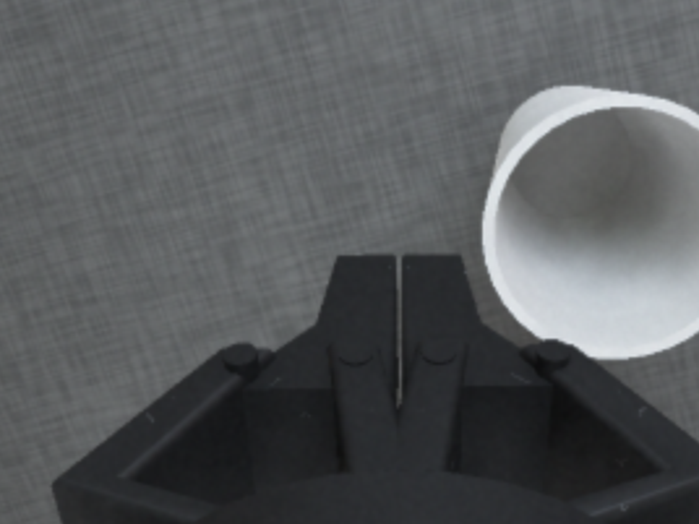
Measured from the camera, the surface at (327, 113) is 35.0 centimetres away.
The surface at (580, 225) is at a depth of 34.2 centimetres.
The camera is separated from the cup at pixel (616, 220) by 33.2 centimetres.
The picture puts the surface at (674, 74) at a depth of 33.5 centimetres.
The direct distance between the surface at (178, 134) and the cup at pixel (616, 220) works out to 16.0 centimetres.
